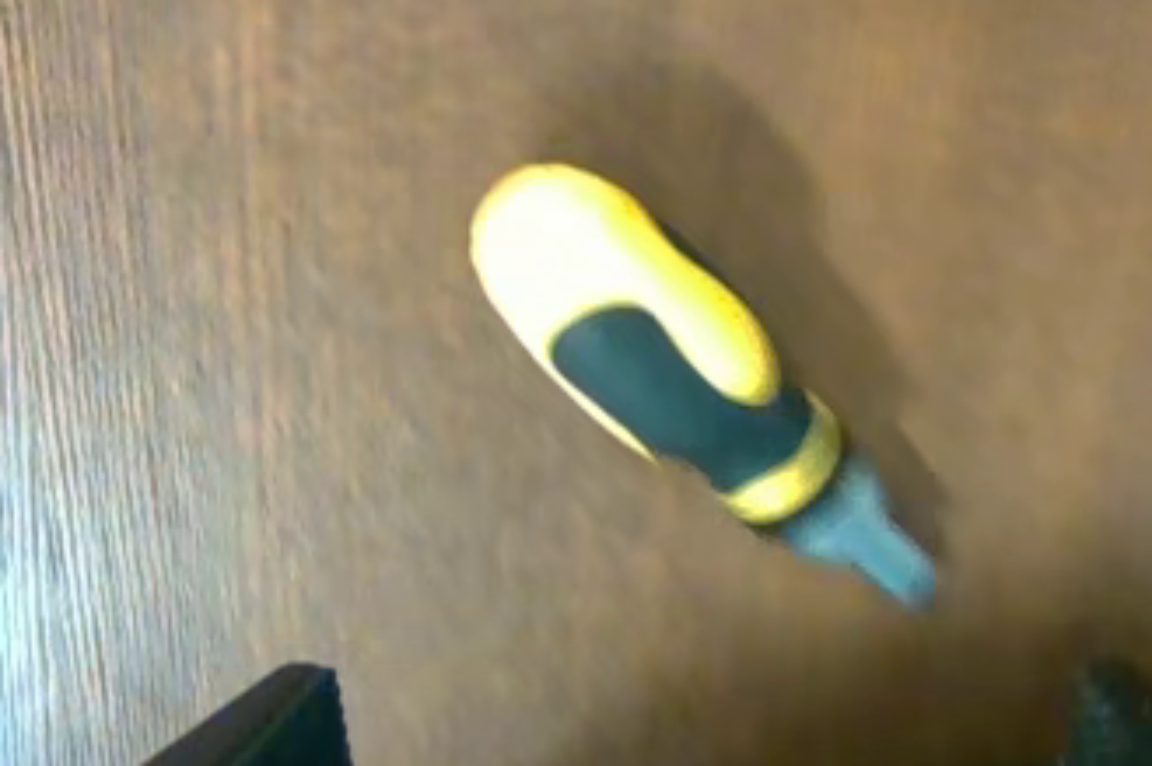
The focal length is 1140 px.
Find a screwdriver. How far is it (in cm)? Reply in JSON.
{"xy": [628, 320], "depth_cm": 16.4}
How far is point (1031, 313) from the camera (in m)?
0.219
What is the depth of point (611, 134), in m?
0.186
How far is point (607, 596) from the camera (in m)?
0.216
